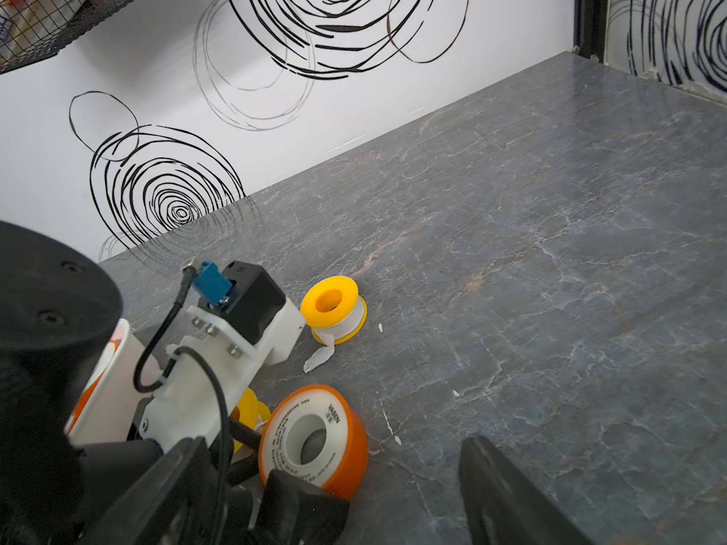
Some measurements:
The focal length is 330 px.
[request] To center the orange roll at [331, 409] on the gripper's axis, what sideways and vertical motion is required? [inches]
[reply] left 0.1 inches; down 3.7 inches
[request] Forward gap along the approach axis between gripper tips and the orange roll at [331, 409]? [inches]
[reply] 3.8 inches
